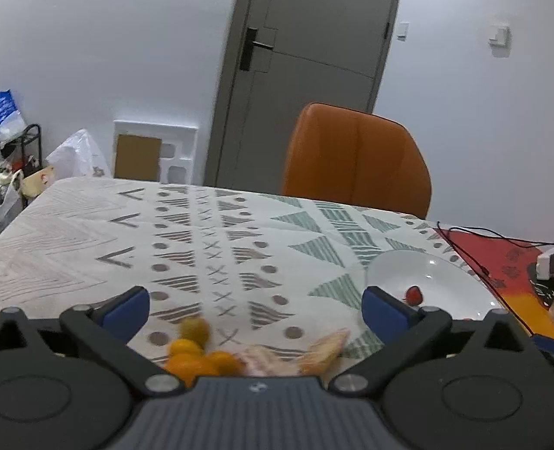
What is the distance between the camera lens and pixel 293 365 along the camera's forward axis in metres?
0.262

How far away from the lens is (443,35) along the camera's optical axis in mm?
1152

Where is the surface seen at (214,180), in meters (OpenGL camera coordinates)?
(-0.355, 0.254, -1.805)

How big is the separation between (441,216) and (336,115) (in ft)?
2.351

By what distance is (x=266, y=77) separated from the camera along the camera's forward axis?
5.193 ft

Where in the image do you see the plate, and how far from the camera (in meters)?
(464,292), 0.390 meters

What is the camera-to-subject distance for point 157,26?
1.327 m

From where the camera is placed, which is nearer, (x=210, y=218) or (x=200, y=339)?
(x=200, y=339)

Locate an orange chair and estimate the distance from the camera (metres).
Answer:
[356,166], 0.880 metres

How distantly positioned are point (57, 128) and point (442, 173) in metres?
1.968

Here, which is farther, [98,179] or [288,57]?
[288,57]

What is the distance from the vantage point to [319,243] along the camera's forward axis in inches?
18.10

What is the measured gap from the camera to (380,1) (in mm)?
1457

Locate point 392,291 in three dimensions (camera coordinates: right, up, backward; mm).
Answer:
(145, -83, -381)

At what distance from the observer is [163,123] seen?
5.211 feet

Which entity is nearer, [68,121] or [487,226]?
[487,226]

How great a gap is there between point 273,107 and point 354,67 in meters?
0.531

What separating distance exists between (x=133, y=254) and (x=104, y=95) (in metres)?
1.509

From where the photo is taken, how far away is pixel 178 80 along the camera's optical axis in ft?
4.911
